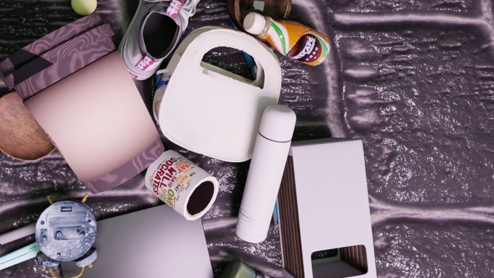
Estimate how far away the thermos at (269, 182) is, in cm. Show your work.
Edge pixels: (282, 105), (249, 242)
True size across the line of sight ≈ 21.9 cm
Size in the image = √((282 - 249)² + (242 - 105)²) = 141 px
Focal length ≈ 520 px
Depth = focal length · true size / size in the image = 520 · 21.9 / 141 = 80.8 cm
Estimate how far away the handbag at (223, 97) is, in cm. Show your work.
Edge pixels: (217, 26), (217, 159)
True size across the line of sight ≈ 21.3 cm
Size in the image = 159 - 26 = 133 px
Depth = focal length · true size / size in the image = 520 · 21.3 / 133 = 83.3 cm
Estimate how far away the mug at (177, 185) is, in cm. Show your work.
Edge pixels: (152, 162), (211, 206)
True size across the line of sight ≈ 11.6 cm
Size in the image = √((211 - 152)² + (206 - 162)²) = 74 px
Depth = focal length · true size / size in the image = 520 · 11.6 / 74 = 81.5 cm
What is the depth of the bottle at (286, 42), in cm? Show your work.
Edge pixels: (244, 17), (328, 55)
True size across the line of sight ≈ 15.1 cm
Size in the image = √((328 - 244)² + (55 - 17)²) = 92 px
Depth = focal length · true size / size in the image = 520 · 15.1 / 92 = 85.3 cm
